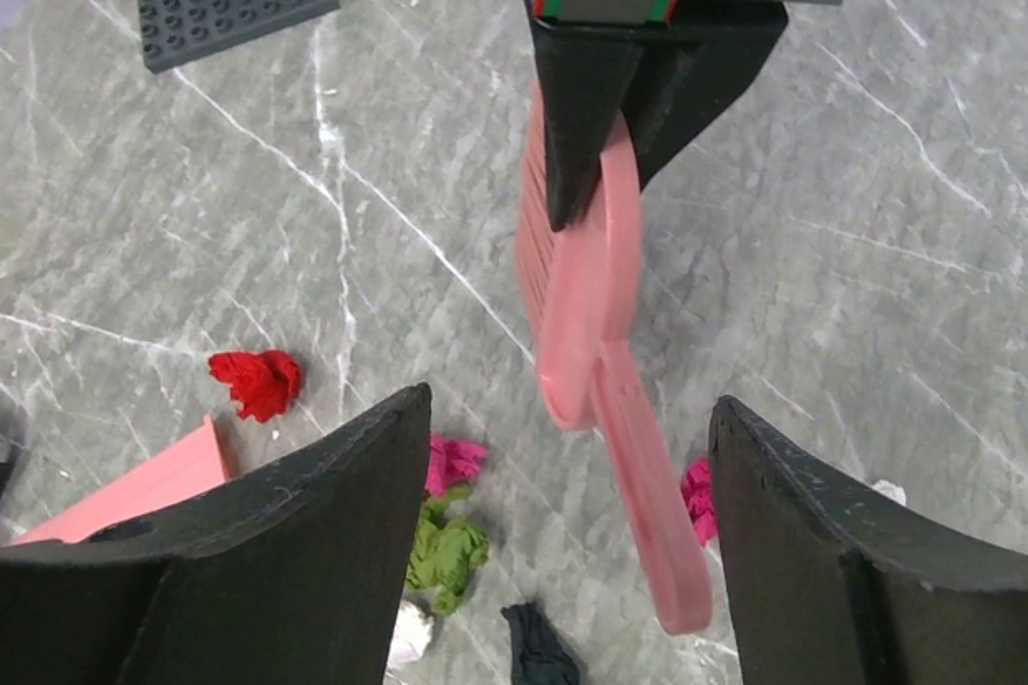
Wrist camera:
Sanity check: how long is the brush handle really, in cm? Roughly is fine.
~8 centimetres
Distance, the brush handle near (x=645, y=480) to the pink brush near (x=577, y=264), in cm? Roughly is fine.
~7 centimetres
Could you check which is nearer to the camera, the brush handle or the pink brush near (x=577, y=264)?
The brush handle
